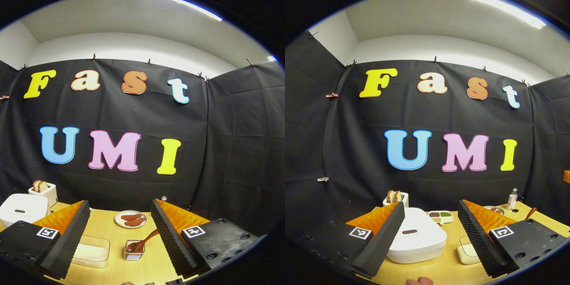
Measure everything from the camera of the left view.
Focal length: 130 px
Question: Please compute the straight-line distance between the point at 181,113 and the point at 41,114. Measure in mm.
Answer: Around 1143 millimeters

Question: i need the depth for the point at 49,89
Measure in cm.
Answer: Around 76.7 centimeters

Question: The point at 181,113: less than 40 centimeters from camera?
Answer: No

